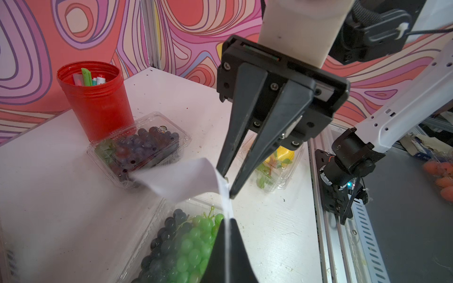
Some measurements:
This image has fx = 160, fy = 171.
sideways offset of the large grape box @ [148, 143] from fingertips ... 7 inches to the left
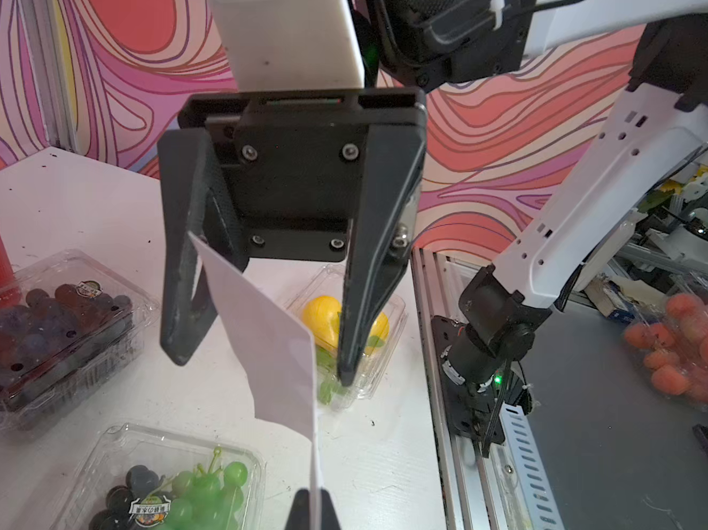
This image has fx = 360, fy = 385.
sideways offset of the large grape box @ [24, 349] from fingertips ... 9 inches to the left
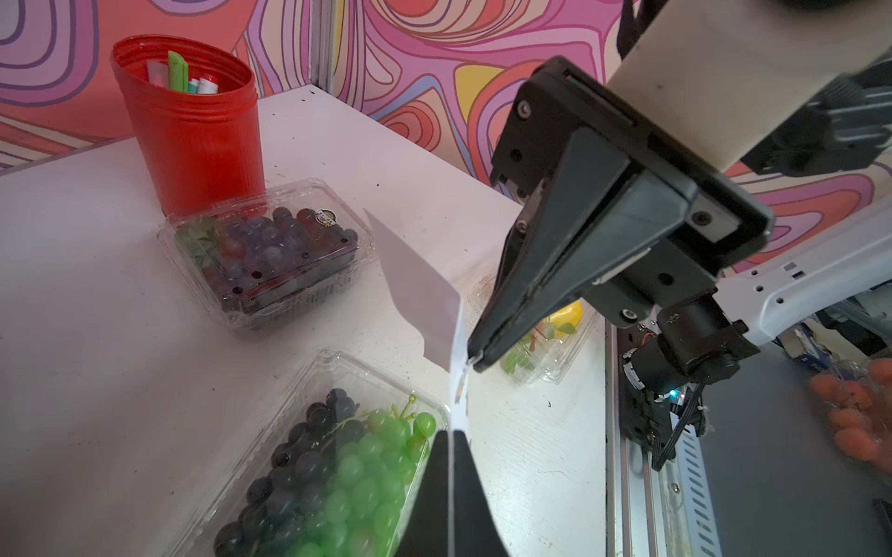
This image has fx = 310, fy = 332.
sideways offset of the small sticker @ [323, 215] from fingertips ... 5 inches to the left
